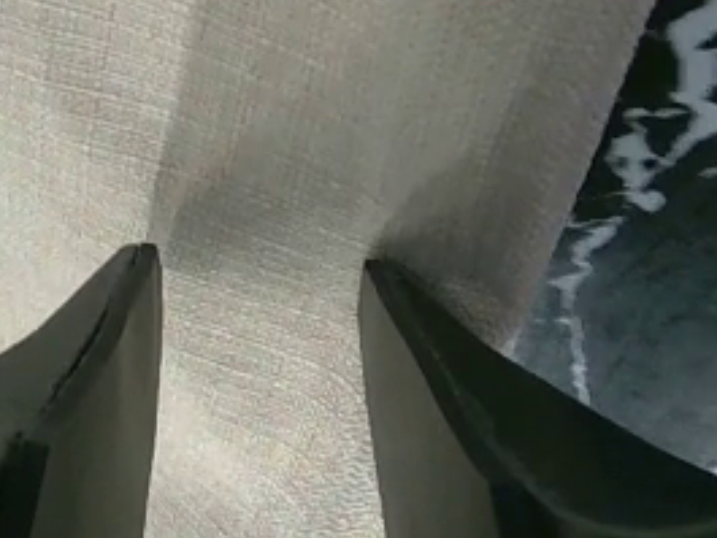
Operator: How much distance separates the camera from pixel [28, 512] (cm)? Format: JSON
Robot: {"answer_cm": 7.5}
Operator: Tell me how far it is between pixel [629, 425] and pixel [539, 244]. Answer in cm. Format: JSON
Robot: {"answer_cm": 3.4}
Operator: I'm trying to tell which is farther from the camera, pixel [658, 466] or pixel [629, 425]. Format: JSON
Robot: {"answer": "pixel [629, 425]"}
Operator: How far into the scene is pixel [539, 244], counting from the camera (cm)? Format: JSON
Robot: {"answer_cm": 14.0}
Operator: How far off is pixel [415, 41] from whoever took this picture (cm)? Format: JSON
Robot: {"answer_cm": 12.5}
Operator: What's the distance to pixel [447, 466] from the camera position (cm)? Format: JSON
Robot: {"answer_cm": 8.8}
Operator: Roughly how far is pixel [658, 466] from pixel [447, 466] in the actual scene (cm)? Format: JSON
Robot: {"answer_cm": 1.6}
